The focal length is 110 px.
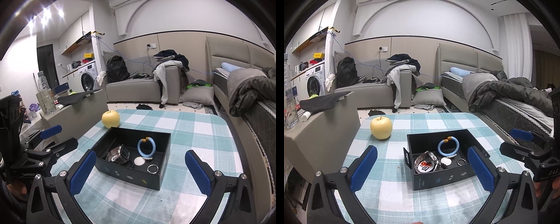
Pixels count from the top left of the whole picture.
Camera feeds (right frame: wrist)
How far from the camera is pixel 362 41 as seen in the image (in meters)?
1.388

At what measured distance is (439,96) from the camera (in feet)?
4.960

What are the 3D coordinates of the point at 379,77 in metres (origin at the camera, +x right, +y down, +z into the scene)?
(-0.711, -0.680, 1.607)

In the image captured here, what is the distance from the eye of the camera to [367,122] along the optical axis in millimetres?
423

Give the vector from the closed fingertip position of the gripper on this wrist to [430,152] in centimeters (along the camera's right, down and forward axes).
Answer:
(2.0, 4.7, 11.0)

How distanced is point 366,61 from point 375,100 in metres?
0.820

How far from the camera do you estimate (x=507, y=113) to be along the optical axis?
0.557m

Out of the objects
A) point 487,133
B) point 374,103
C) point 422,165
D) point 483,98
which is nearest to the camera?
point 422,165

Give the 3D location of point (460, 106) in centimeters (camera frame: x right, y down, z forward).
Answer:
(45.6, -13.5, 119.3)

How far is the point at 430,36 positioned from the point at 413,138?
2.067 metres

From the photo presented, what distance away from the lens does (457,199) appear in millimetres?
169

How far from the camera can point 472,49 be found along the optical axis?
5.758ft

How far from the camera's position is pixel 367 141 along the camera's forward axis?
320 mm

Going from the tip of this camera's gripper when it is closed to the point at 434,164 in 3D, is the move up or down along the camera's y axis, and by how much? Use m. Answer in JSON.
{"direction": "down", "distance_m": 0.078}

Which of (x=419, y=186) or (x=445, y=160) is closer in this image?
(x=419, y=186)

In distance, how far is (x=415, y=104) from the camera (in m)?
1.502

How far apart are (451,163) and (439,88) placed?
1.560 metres

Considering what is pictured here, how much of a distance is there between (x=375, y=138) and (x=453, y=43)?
219.0 cm

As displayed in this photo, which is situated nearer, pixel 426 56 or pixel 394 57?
pixel 394 57

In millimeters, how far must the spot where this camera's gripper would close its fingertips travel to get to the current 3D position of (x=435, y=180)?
104

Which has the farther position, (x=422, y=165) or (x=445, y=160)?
(x=445, y=160)

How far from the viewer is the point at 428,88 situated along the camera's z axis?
1.649 m

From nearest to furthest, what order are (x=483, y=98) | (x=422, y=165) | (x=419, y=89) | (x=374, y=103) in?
1. (x=422, y=165)
2. (x=483, y=98)
3. (x=374, y=103)
4. (x=419, y=89)

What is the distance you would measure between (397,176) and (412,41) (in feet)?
6.763

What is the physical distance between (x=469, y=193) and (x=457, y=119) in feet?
1.219

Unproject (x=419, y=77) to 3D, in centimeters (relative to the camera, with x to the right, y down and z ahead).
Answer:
(-4.5, -75.8, 189.7)

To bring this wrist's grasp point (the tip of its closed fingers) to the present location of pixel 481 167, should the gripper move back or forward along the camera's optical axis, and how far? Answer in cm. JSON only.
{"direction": "back", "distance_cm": 5.7}
